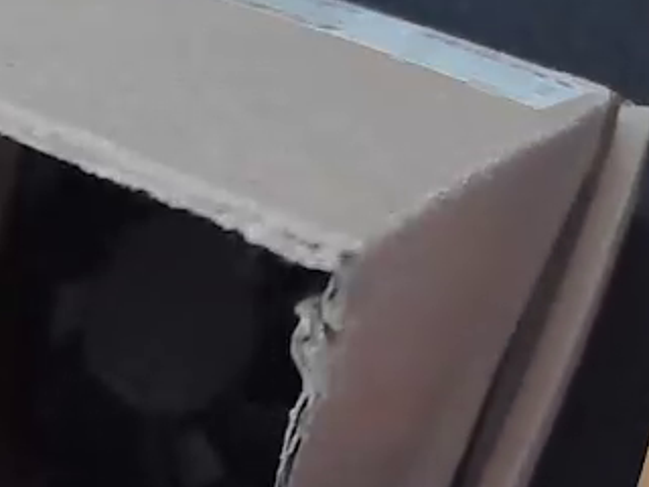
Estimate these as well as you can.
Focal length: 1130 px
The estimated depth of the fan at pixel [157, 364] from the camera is 0.262 meters.
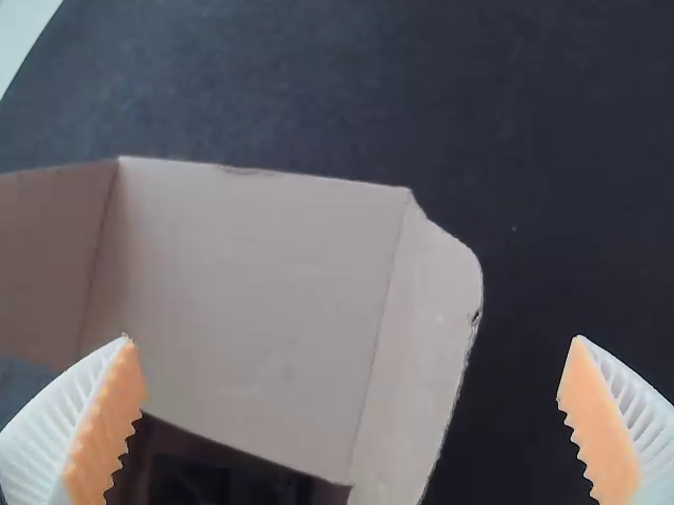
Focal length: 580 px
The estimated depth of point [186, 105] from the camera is 0.454 meters.
